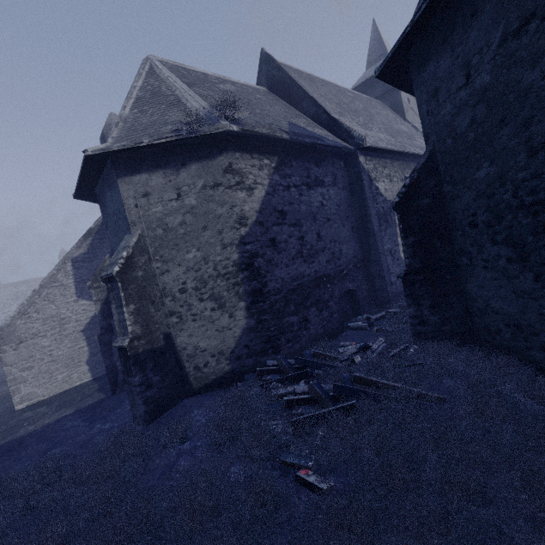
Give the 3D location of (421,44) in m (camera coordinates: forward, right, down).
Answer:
(5.93, 3.23, -4.93)

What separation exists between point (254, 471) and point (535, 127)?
22.3ft

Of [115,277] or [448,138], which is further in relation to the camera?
[115,277]

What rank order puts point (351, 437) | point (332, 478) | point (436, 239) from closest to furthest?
point (332, 478)
point (351, 437)
point (436, 239)

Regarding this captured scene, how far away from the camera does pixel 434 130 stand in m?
6.19

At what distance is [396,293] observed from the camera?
12.1 m

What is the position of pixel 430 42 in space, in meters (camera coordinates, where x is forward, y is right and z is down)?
(5.68, 3.27, -4.76)

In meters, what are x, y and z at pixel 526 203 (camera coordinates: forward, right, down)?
(4.50, 4.16, -1.12)

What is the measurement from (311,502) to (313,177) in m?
9.38

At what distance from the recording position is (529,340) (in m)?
5.06

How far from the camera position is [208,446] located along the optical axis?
5684 mm

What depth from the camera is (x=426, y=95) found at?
616cm

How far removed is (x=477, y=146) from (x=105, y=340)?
11.9m

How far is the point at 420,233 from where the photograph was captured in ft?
22.3

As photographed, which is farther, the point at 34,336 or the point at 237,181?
the point at 34,336

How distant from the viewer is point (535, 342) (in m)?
4.96

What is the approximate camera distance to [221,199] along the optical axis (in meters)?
7.89

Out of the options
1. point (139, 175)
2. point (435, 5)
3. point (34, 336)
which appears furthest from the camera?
point (34, 336)

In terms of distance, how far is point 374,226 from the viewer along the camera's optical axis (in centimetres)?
1148

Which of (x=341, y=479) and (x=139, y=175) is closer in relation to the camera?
(x=341, y=479)

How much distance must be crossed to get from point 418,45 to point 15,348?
16.4 m

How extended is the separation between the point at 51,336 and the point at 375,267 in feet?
46.6

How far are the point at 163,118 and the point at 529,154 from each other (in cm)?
858
